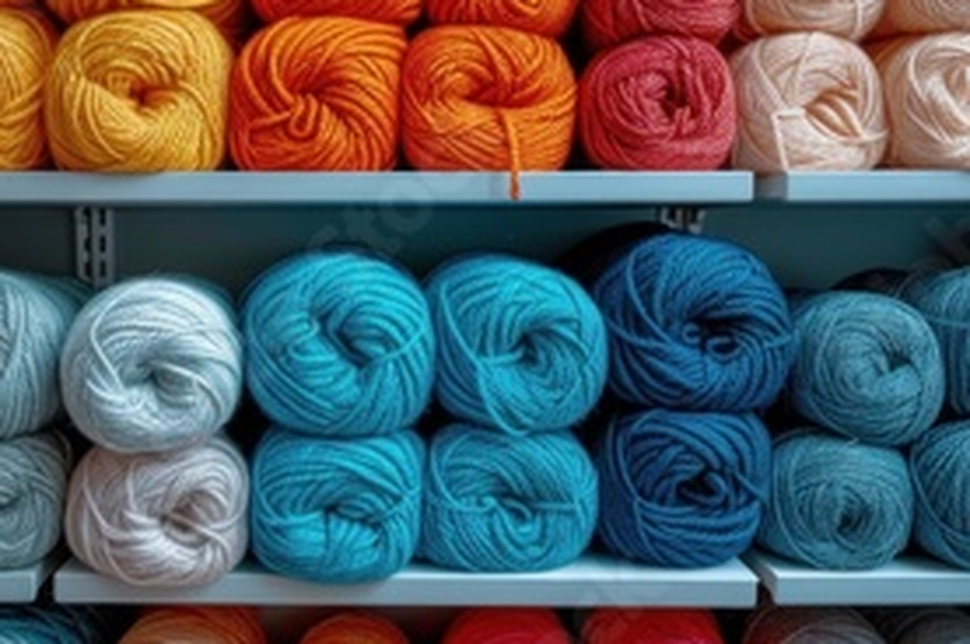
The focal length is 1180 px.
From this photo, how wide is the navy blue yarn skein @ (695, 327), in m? 0.080 m
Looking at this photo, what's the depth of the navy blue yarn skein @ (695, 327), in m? 0.524 m
